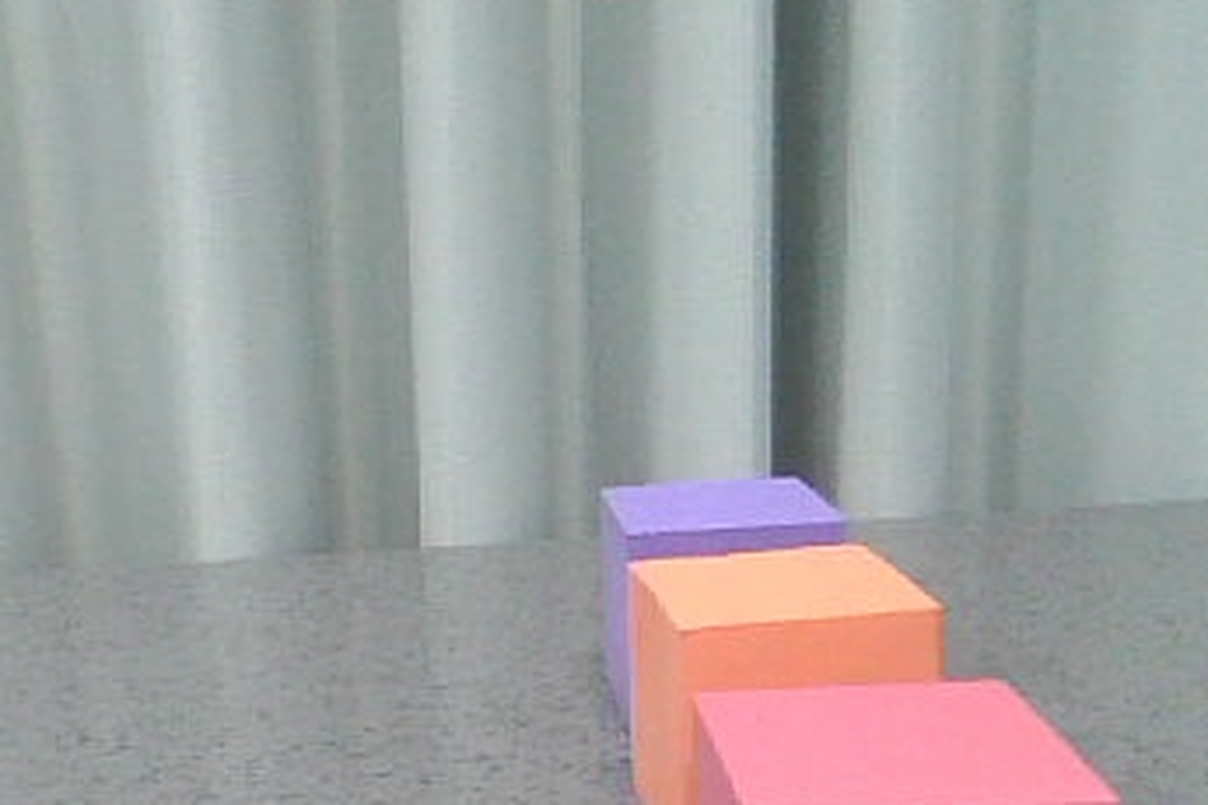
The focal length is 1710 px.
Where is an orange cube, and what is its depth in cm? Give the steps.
Location: (810, 614)
Endpoints: (636, 742), (872, 551)
Span in the image = √((872 - 636)² + (742 - 551)²) = 304 px
Real span ≈ 7.4 cm
Depth = focal length × real span / span in the image = 1710 × 7.4 / 304 = 41.6 cm
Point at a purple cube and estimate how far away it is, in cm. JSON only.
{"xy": [663, 519], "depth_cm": 48.1}
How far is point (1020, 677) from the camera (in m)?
0.512
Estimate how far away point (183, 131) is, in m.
0.665
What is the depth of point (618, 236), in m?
0.698
